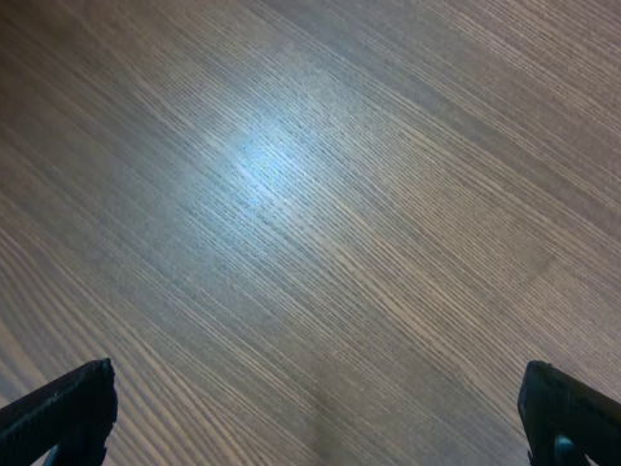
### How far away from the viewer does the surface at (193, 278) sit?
0.285 metres

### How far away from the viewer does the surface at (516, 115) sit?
0.281 metres

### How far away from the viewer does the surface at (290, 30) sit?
0.301 metres

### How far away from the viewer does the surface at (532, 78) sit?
0.283 metres

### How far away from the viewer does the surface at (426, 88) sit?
0.288 metres

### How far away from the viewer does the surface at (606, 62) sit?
0.280 metres

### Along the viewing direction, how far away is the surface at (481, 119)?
0.283 metres

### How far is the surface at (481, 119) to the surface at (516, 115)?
0.024 metres

